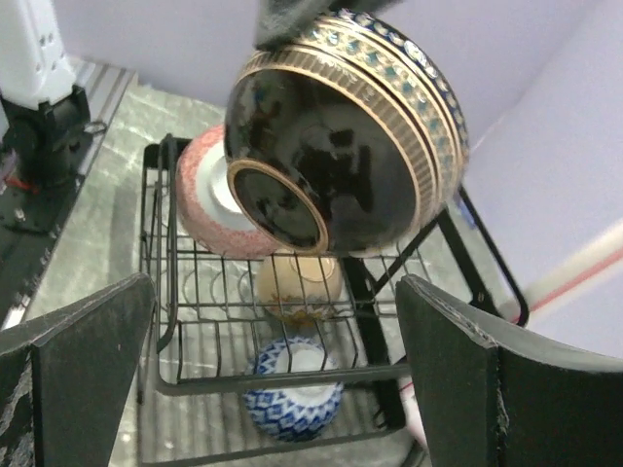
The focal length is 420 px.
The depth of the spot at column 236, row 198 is 0.193 m.
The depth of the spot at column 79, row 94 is 0.486 m.
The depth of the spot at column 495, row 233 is 0.818 m.
